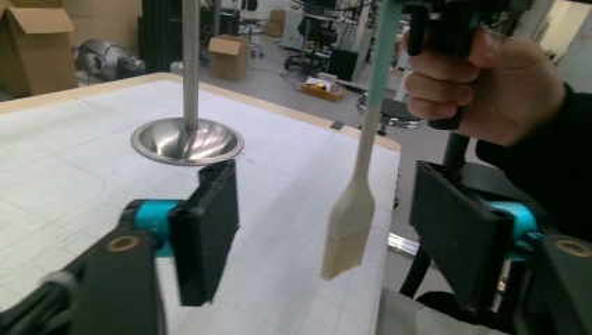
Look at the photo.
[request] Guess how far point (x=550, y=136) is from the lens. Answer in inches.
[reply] In this image, the depth of point (x=550, y=136) is roughly 8.9 in.
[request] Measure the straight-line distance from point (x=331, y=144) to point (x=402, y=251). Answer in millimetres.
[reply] Between point (x=331, y=144) and point (x=402, y=251), the distance is 937 mm.
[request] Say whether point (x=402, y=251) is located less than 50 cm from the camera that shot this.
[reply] No
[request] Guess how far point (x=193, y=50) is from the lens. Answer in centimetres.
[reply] The z-distance from the camera to point (x=193, y=50) is 36.4 cm.
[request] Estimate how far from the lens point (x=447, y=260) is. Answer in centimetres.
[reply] Point (x=447, y=260) lies at roughly 7.6 cm from the camera.
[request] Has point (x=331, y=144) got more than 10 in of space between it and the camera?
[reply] Yes
